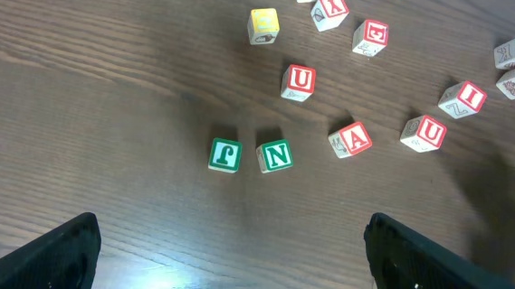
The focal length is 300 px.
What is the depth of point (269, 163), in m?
0.308
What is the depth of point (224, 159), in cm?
30.3
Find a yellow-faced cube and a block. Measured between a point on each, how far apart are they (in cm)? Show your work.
Yellow-faced cube: pixel (262, 25), depth ≈ 34.6 cm
Block: pixel (462, 100), depth ≈ 34.5 cm
Difference in the image plane ≈ 25.2 cm
Depth difference = 34.6 − 34.5 = 0.1 cm
Straight-line distance = √(difference in the image plane² + depth difference²) = √(25.2² + 0.1²) = 25.2 cm
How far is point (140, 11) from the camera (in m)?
0.368
